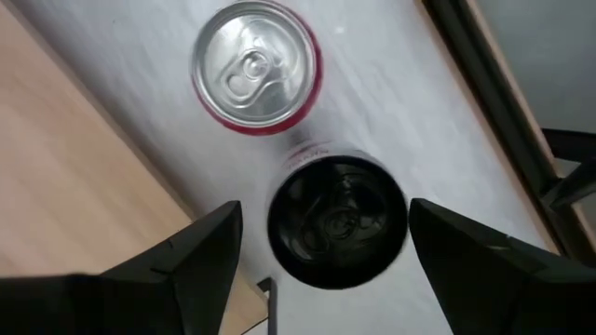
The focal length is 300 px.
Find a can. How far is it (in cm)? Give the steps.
Location: (257, 60)
Endpoints: (191, 67), (321, 67)
Span in the image = 321 − 191 = 130 px
Actual span ≈ 5.9 cm
Depth = focal length × actual span / span in the image = 300 × 5.9 / 130 = 13.6 cm
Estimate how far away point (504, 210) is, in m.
0.290
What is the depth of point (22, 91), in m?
0.203
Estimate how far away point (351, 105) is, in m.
0.262
